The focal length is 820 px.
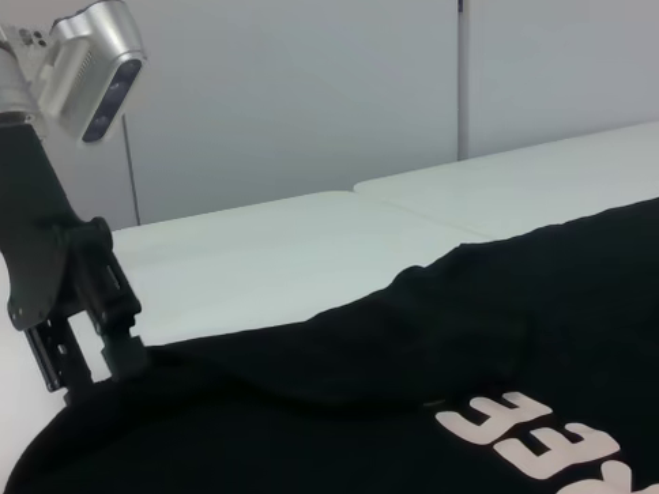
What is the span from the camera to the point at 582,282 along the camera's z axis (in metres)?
0.580

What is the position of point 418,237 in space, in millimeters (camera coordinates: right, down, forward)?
(78, -8, 722)

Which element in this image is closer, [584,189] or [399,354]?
[399,354]

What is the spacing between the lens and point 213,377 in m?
0.459

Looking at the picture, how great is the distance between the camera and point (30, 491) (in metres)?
0.367

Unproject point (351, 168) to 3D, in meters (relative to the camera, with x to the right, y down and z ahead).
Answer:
(0.027, -0.097, 1.011)

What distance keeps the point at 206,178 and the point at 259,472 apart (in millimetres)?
624

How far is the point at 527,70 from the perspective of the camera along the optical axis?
3.423 feet

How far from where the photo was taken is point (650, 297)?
1.788ft

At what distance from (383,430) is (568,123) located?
0.785 metres

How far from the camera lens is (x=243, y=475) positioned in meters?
0.373

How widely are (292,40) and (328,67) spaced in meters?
0.054

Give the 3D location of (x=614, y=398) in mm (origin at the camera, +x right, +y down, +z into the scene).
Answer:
(146, 77, 424)

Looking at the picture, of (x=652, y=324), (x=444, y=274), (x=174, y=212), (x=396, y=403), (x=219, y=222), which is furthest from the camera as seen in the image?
(x=174, y=212)

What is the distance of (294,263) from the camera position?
672mm

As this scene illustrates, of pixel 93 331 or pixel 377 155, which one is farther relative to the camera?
pixel 377 155

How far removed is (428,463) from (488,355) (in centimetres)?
11.7

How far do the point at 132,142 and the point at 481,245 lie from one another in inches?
17.55

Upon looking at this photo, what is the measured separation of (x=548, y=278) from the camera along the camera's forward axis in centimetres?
58.9

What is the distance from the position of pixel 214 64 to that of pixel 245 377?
1.791 ft

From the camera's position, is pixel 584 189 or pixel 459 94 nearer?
pixel 584 189

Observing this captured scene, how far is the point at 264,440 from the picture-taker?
1.317 ft

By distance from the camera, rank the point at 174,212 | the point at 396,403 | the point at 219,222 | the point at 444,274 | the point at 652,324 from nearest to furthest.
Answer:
1. the point at 396,403
2. the point at 652,324
3. the point at 444,274
4. the point at 219,222
5. the point at 174,212
